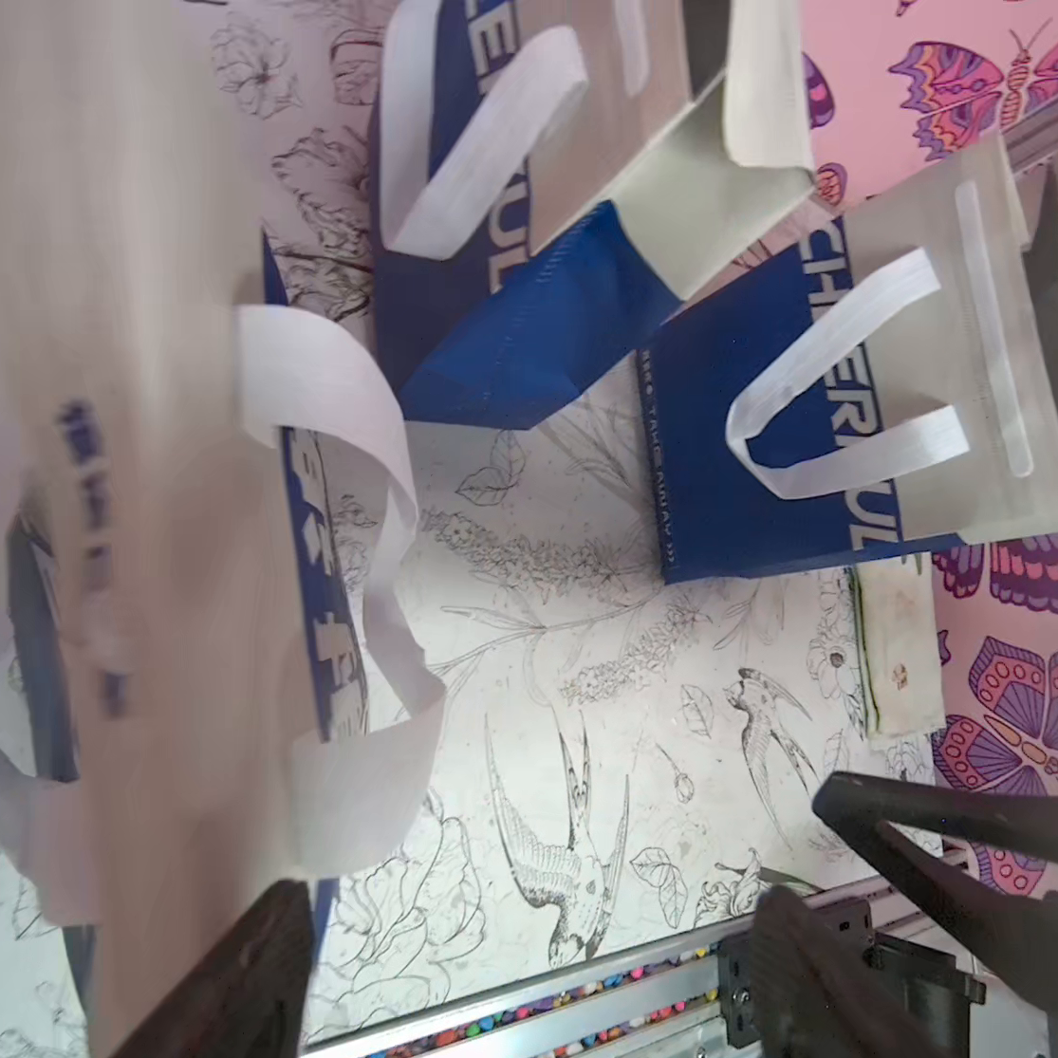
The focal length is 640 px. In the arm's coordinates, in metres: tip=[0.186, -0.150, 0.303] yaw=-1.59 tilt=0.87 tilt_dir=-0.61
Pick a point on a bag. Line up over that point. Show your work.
Bag: at (569, 195)
Where the gripper would land: (221, 771)
Error right in the picture: about 0.069 m
Error up in the picture: about 0.207 m
Picture right, in the arm's axes = (cos(yaw), sin(yaw)) = (cos(-1.59), sin(-1.59)) = (-0.019, -1.000)
Picture up, in the arm's axes = (-sin(yaw), cos(yaw)) = (1.000, -0.019)
Move = error right * picture right + error up * picture up = 0.069 * (-0.019, -1.000) + 0.207 * (1.000, -0.019) = (0.206, -0.073) m
Goal = tip + move = (0.186, -0.150) + (0.206, -0.073) = (0.392, -0.223) m
Length of the move = sqrt(0.206^2 + (-0.073)^2) = 0.219 m
Lined up to begin with (within 0.02 m)? 0.219 >= 0.02, so no
